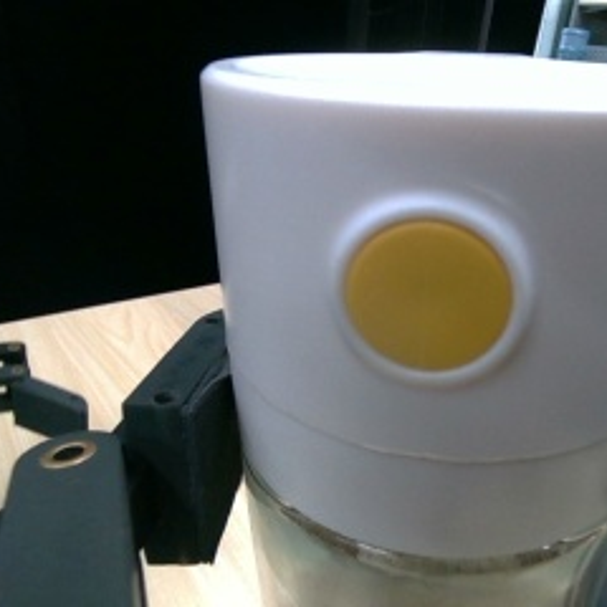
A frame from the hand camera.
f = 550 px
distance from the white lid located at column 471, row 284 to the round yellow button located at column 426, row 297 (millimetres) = 5
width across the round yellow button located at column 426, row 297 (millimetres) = 17
